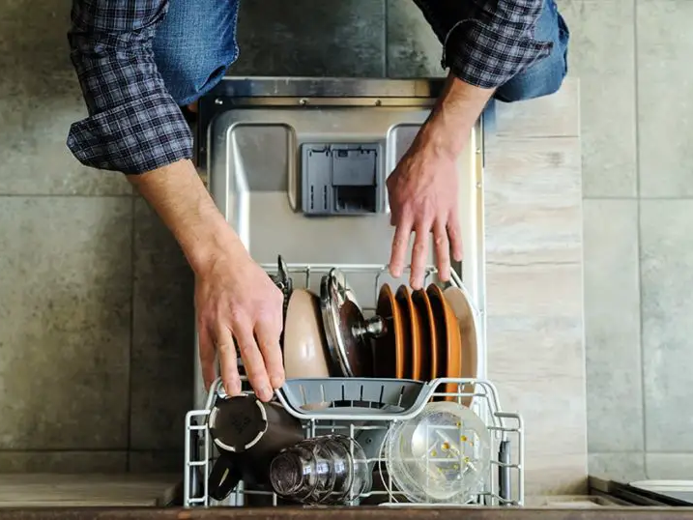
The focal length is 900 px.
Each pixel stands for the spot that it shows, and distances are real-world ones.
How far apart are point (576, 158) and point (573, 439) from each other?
477 millimetres

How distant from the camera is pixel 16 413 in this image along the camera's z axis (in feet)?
5.29

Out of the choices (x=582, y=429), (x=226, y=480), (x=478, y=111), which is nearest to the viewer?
(x=226, y=480)

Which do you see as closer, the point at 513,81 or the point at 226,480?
the point at 226,480

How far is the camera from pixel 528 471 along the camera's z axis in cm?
149

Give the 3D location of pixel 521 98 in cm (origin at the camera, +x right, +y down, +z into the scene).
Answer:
(29, -27, 149)

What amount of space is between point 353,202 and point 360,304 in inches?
6.6

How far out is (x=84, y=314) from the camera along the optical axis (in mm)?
1636

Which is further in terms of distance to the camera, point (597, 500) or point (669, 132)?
point (669, 132)

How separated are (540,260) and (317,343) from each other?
57cm

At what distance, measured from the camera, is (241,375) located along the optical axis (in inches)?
42.0

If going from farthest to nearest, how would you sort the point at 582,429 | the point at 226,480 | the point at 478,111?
the point at 582,429
the point at 478,111
the point at 226,480

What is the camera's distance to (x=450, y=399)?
3.99ft

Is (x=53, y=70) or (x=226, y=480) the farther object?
(x=53, y=70)

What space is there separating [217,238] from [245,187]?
45cm

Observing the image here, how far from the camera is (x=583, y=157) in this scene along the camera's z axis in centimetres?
173

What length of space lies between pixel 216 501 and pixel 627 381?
93cm

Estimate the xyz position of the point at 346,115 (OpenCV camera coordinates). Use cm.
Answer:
(0, -24, 146)

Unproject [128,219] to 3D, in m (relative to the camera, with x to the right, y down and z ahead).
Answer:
(-0.40, -0.07, 1.65)

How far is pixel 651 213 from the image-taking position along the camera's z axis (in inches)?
67.5

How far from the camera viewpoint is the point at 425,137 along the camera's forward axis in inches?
49.4

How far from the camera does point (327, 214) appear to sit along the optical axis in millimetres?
1451

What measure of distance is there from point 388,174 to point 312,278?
212 mm
